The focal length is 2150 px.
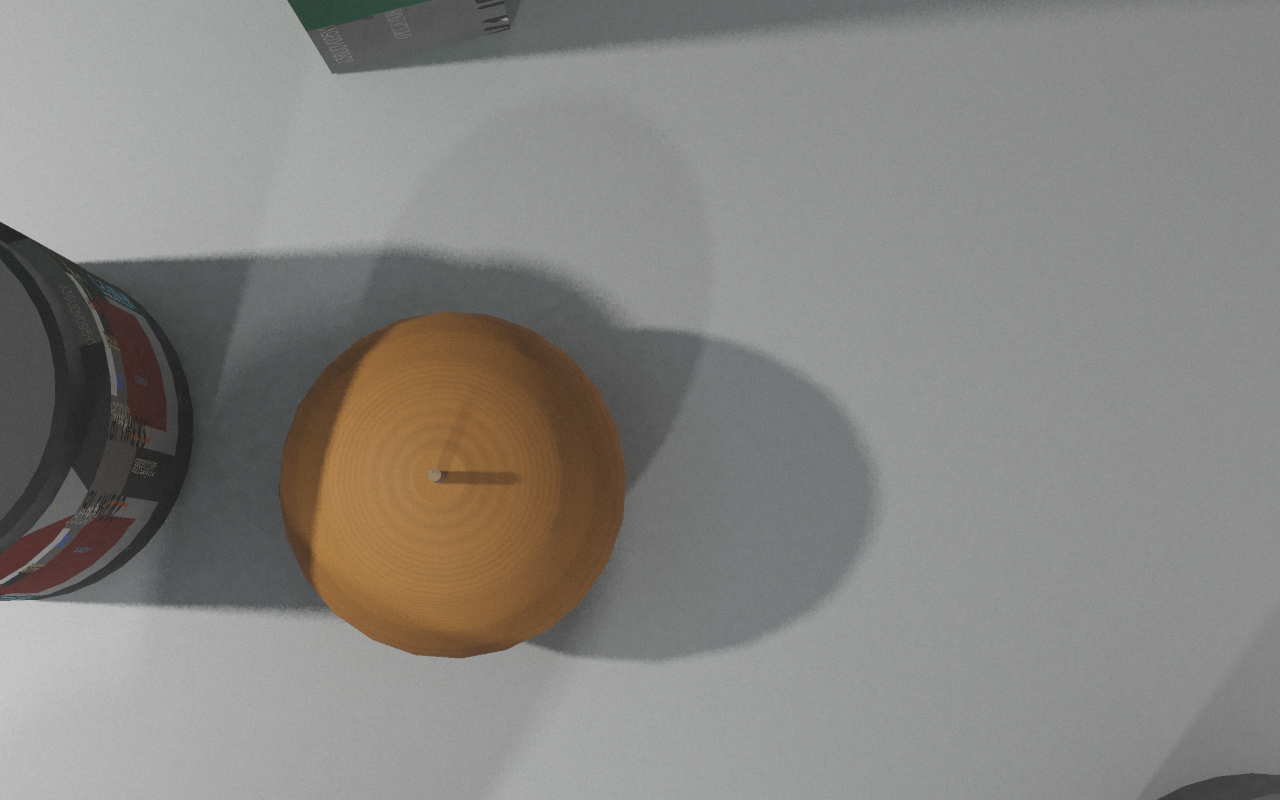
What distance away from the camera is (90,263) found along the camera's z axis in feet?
1.587

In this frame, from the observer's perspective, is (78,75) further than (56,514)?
Yes

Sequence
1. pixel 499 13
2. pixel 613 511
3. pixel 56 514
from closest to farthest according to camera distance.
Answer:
pixel 56 514 → pixel 613 511 → pixel 499 13

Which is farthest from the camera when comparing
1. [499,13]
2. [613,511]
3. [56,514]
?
[499,13]

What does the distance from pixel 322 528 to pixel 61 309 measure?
67mm

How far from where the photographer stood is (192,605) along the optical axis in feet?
1.566

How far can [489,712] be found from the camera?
475 millimetres

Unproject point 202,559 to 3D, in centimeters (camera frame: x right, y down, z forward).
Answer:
(-9.7, 3.6, 47.8)

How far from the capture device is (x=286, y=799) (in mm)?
474

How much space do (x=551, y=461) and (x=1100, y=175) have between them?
152 mm

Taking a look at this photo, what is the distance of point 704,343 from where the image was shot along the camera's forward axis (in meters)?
0.482

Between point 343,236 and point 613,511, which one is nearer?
point 613,511

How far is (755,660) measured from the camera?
1.563 ft

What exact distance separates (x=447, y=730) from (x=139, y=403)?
105 millimetres

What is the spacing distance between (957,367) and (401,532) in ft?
0.457

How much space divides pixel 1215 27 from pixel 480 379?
0.193 meters

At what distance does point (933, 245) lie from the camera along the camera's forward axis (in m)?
0.484

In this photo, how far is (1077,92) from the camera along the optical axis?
487mm

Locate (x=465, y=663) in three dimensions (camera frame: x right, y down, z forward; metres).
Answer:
(-0.039, 0.058, 0.476)

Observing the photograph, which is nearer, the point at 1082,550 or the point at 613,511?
the point at 613,511

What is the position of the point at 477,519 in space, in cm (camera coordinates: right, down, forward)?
(-3.1, 2.3, 41.4)

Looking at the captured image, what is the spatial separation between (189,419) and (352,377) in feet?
0.204

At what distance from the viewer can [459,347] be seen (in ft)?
1.395
